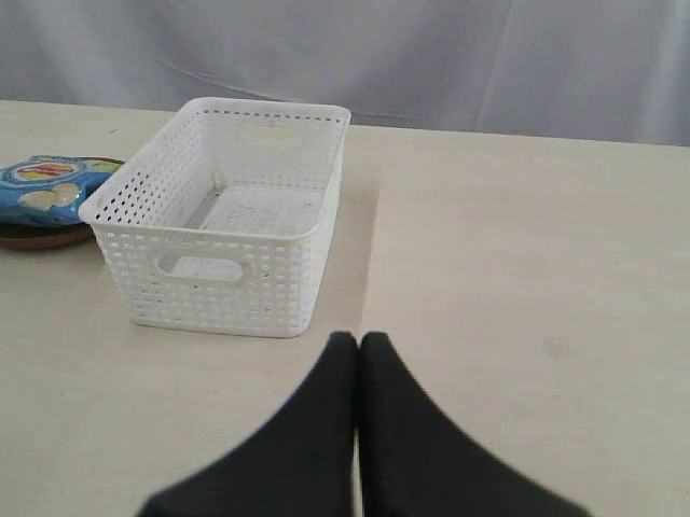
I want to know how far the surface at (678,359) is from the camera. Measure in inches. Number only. 14.2
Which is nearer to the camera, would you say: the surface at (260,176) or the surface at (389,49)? surface at (260,176)
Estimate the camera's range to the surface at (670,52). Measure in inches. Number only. 36.4
